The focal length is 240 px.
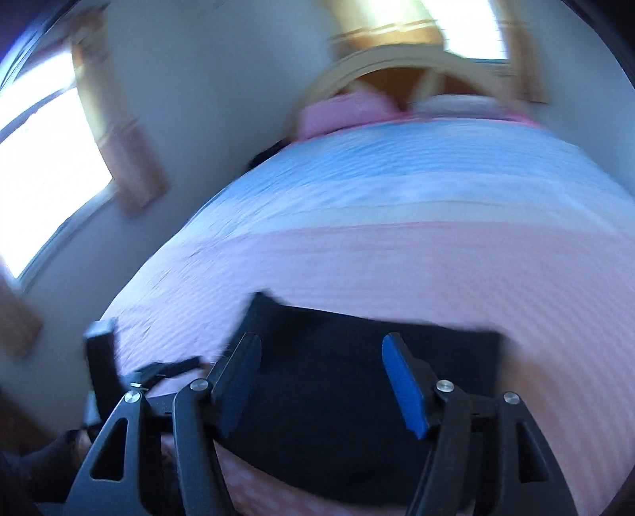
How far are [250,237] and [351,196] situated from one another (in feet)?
0.788

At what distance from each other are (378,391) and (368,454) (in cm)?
5.0

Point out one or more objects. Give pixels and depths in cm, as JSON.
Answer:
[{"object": "pants", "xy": [337, 409], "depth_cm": 16.5}]

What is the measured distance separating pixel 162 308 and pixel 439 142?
92.8 centimetres

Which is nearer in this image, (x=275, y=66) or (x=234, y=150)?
(x=275, y=66)

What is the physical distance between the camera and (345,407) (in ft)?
0.538

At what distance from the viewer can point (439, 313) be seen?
0.231 meters

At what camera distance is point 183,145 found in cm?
144.1

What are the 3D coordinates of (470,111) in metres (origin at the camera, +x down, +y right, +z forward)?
(-0.886, 0.829, 0.933)

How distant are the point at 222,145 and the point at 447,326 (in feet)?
7.097

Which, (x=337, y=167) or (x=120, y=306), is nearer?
(x=120, y=306)

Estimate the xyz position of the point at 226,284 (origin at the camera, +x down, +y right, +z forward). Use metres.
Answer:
(0.022, -0.168, 0.415)

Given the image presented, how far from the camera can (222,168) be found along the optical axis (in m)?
1.808

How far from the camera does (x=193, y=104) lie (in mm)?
1424

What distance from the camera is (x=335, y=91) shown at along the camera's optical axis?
4.698 feet

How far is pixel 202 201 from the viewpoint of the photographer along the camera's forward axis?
1659 mm

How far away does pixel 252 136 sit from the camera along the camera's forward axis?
1.942m

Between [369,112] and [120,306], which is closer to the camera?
[120,306]
